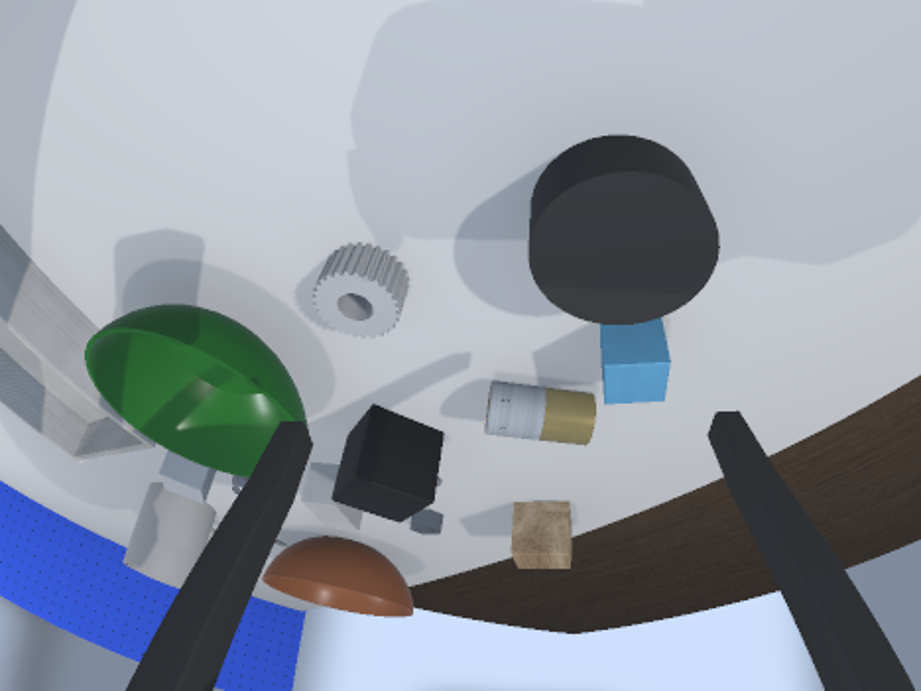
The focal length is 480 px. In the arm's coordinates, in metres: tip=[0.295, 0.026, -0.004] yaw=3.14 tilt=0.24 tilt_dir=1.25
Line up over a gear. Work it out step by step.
Gear: pixel (367, 280)
Going straight down, the gripper lands at: (522, 238)
Offset right in the image ≈ -0.054 m
Offset up in the image ≈ -0.005 m
Image right, in the arm's axes = (cos(yaw), sin(yaw)) = (cos(3.14), sin(3.14)) = (-1.000, 0.002)
Image up, in the arm's axes = (-sin(yaw), cos(yaw)) = (-0.002, -1.000)
Move = offset right × image right + offset up × image up = -0.054 × (-1.000, 0.002) + (-0.005) × (-0.002, -1.000) = (0.054, 0.005) m
New position = tip + move = (0.295, 0.026) + (0.054, 0.005) = (0.349, 0.031) m
Distance to move = √(0.054² + 0.005²) = 0.054 m
Already lined up (within 0.02 m)? 0.054 ≥ 0.02, so no
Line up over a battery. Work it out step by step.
Battery: pixel (540, 414)
Going straight down, the gripper lands at: (522, 238)
Offset right in the image ≈ 0.009 m
Offset up in the image ≈ -0.082 m
Image right, in the arm's axes = (cos(yaw), sin(yaw)) = (cos(3.14), sin(3.14)) = (-1.000, 0.002)
Image up, in the arm's axes = (-sin(yaw), cos(yaw)) = (-0.002, -1.000)
Move = offset right × image right + offset up × image up = 0.009 × (-1.000, 0.002) + (-0.082) × (-0.002, -1.000) = (-0.009, 0.082) m
New position = tip + move = (0.295, 0.026) + (-0.009, 0.082) = (0.286, 0.108) m
Distance to move = √((-0.009)² + 0.082²) = 0.082 m
Already lined up (within 0.02 m)? 0.082 ≥ 0.02, so no
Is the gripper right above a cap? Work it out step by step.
Cap: pixel (620, 231)
Going straight down, the gripper lands at: (522, 238)
Offset right in the image ≈ 0.030 m
Offset up in the image ≈ 0.023 m
Image right, in the arm's axes = (cos(yaw), sin(yaw)) = (cos(3.14), sin(3.14)) = (-1.000, 0.002)
Image up, in the arm's axes = (-sin(yaw), cos(yaw)) = (-0.002, -1.000)
Move = offset right × image right + offset up × image up = 0.030 × (-1.000, 0.002) + 0.023 × (-0.002, -1.000) = (-0.030, -0.023) m
New position = tip + move = (0.295, 0.026) + (-0.030, -0.023) = (0.265, 0.003) m
Distance to move = √((-0.030)² + (-0.023)²) = 0.038 m
Lined up (within 0.02 m)? 0.038 ≥ 0.02, so no
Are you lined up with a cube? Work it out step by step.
Cube: pixel (634, 363)
Going straight down, the gripper lands at: (522, 238)
Offset right in the image ≈ 0.044 m
Offset up in the image ≈ -0.037 m
Image right, in the arm's axes = (cos(yaw), sin(yaw)) = (cos(3.14), sin(3.14)) = (-1.000, 0.002)
Image up, in the arm's axes = (-sin(yaw), cos(yaw)) = (-0.002, -1.000)
Move = offset right × image right + offset up × image up = 0.044 × (-1.000, 0.002) + (-0.037) × (-0.002, -1.000) = (-0.044, 0.037) m
New position = tip + move = (0.295, 0.026) + (-0.044, 0.037) = (0.251, 0.063) m
Distance to move = √((-0.044)² + 0.037²) = 0.057 m
Lined up (within 0.02 m)? 0.057 ≥ 0.02, so no
